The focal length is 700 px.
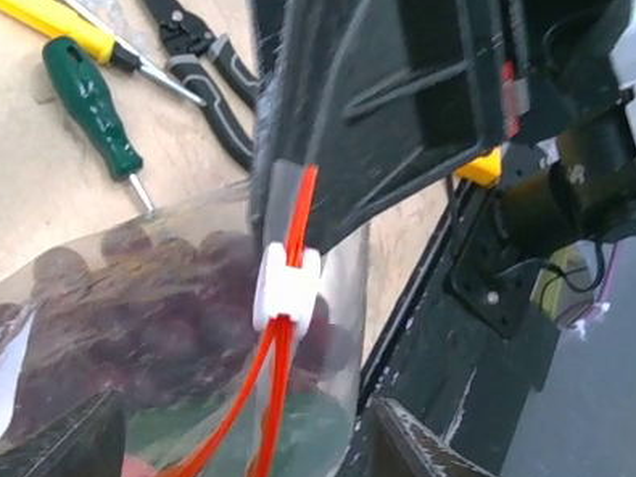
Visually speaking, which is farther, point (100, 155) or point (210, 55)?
point (210, 55)

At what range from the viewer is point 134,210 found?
1.330ft

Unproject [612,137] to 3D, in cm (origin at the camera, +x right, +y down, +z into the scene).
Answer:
(19.0, -6.4, 46.6)

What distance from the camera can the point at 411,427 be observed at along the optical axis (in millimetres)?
118

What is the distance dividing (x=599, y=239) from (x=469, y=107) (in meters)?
0.355

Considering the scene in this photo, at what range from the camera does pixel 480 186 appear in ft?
1.895

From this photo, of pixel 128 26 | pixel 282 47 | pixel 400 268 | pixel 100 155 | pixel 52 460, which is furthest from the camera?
pixel 400 268

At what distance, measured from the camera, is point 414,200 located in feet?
1.779

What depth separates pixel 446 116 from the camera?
18.8 centimetres

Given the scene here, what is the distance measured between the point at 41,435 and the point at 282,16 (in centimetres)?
10.6

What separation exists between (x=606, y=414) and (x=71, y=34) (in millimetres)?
482

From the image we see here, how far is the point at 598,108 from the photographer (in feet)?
1.077

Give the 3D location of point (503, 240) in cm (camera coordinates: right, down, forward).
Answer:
(14.5, 0.3, 55.7)

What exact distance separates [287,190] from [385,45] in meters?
0.054

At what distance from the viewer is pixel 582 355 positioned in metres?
0.571

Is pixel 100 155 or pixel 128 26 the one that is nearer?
pixel 100 155

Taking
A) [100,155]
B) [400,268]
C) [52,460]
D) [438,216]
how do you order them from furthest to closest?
1. [438,216]
2. [400,268]
3. [100,155]
4. [52,460]

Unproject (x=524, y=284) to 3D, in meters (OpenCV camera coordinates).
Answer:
(0.161, 0.037, 0.555)

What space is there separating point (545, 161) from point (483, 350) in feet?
0.662

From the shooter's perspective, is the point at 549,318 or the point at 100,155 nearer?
the point at 100,155

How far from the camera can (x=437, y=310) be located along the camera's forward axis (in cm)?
50.4

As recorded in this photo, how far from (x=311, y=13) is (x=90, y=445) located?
10.3cm

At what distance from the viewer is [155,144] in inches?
17.00
